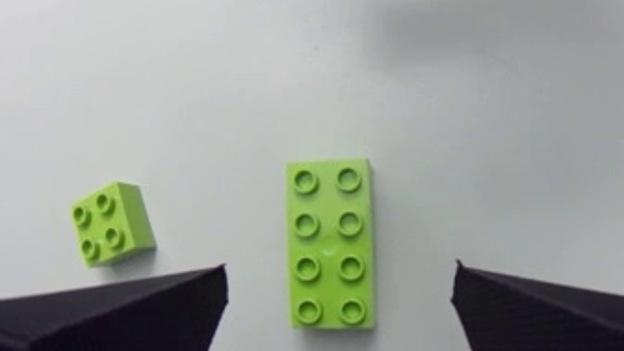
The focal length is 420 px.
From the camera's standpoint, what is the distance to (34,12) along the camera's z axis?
232 millimetres

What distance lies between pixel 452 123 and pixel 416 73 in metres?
0.027

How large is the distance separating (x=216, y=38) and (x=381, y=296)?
142 millimetres

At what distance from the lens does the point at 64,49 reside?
218 millimetres

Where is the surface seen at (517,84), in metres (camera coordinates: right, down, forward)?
(0.089, -0.039, 0.165)

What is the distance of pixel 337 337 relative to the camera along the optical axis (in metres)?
0.166

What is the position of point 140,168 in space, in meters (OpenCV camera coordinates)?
(-0.084, -0.003, 0.195)

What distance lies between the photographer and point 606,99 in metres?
0.155

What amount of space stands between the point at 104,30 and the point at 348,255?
18.5cm

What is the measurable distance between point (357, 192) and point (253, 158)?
0.175 ft

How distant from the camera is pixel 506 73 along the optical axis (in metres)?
0.166

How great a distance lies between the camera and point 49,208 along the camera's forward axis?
20.5 cm

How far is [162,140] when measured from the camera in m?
0.194

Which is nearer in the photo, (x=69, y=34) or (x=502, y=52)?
(x=502, y=52)

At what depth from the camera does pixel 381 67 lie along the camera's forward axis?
0.177 meters

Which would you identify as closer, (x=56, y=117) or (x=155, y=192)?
(x=155, y=192)

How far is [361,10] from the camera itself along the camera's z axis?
0.183 m

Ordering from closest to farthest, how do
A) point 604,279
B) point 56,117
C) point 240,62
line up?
point 604,279 < point 240,62 < point 56,117

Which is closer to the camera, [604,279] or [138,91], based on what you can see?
[604,279]

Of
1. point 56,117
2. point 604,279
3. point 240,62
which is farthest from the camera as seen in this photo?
point 56,117

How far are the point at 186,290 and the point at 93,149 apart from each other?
0.145 m

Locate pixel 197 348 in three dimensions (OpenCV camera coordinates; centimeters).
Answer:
(-2.9, 4.4, 9.8)
